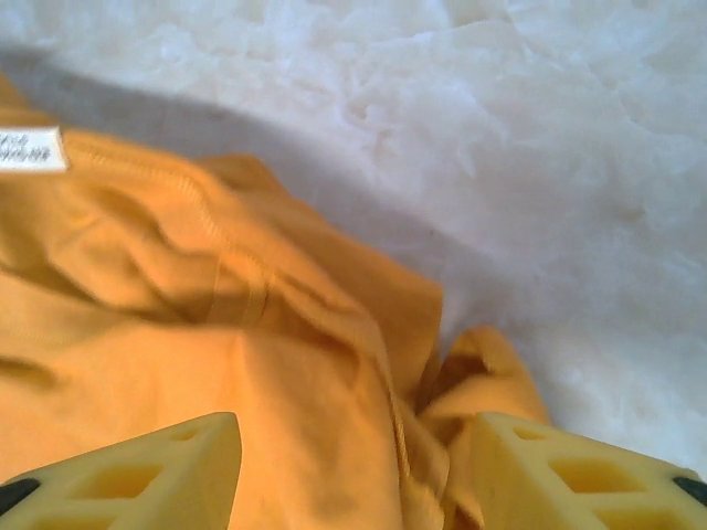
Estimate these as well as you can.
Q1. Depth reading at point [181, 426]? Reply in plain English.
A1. Depth: 8.2 cm.

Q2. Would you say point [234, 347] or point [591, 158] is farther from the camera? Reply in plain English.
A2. Point [591, 158] is the farther one.

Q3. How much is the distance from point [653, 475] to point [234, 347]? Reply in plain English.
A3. I get 13.0 cm.

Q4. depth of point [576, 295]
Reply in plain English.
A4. Its depth is about 21.4 cm.

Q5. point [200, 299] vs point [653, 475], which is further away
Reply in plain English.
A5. Point [200, 299].

